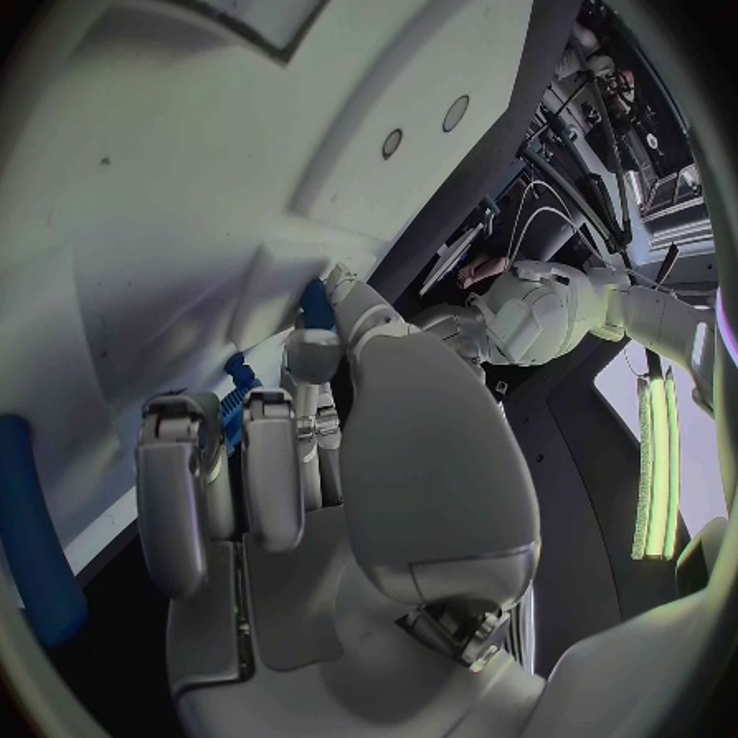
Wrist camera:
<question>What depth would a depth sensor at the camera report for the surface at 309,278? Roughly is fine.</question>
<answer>5 inches</answer>
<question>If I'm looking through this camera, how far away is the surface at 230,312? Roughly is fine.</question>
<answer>3 inches</answer>
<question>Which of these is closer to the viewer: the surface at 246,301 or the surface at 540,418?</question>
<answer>the surface at 246,301</answer>
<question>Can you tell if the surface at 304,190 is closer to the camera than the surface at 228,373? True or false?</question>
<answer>true</answer>
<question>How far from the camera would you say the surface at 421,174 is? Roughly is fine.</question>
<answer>5 inches</answer>
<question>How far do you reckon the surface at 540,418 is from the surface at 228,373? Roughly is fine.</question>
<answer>104 inches</answer>
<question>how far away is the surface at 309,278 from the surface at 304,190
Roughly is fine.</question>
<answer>2 inches</answer>
